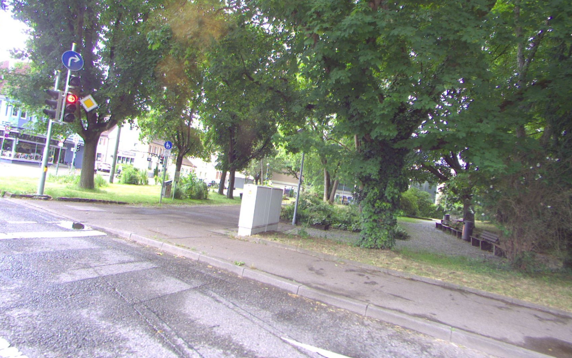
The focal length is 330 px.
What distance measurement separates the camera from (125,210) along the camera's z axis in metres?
11.5

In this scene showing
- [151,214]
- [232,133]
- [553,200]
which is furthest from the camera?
[232,133]

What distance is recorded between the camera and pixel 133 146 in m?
58.7

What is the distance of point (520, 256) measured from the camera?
7.98 meters

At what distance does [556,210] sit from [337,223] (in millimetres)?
8975

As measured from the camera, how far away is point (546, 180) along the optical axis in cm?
654

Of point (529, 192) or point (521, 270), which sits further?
point (521, 270)

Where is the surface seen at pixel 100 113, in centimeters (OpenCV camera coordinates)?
(-830, -282, 1483)

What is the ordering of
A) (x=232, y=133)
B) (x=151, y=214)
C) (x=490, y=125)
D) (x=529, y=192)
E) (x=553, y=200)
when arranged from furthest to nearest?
(x=232, y=133)
(x=151, y=214)
(x=553, y=200)
(x=529, y=192)
(x=490, y=125)

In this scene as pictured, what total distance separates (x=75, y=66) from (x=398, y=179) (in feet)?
34.5

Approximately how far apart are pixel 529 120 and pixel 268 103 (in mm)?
6753

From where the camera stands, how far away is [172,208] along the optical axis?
15183 millimetres

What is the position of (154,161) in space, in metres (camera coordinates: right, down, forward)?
(-24.48, -3.15, 61.11)

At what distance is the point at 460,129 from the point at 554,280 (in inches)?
189

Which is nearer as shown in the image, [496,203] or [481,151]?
[481,151]

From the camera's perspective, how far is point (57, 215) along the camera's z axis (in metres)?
8.41

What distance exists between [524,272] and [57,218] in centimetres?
1144

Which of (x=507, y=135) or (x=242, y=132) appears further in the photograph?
(x=242, y=132)

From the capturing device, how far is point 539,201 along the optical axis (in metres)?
7.46

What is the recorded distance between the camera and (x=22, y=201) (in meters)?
9.75

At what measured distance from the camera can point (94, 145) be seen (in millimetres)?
15799

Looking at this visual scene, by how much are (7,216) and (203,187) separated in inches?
609

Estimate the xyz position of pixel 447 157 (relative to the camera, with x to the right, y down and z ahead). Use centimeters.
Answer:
(403, -51, 823)
